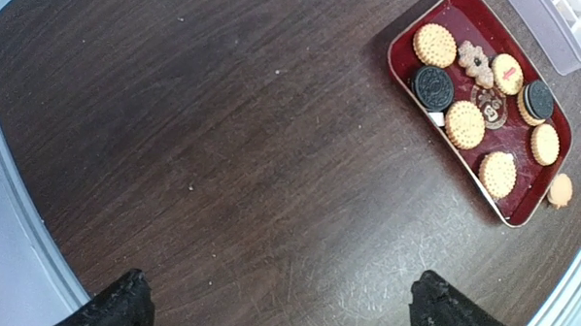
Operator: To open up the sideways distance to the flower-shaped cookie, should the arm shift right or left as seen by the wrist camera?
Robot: left
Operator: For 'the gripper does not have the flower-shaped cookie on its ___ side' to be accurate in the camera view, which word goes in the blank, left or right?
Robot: left
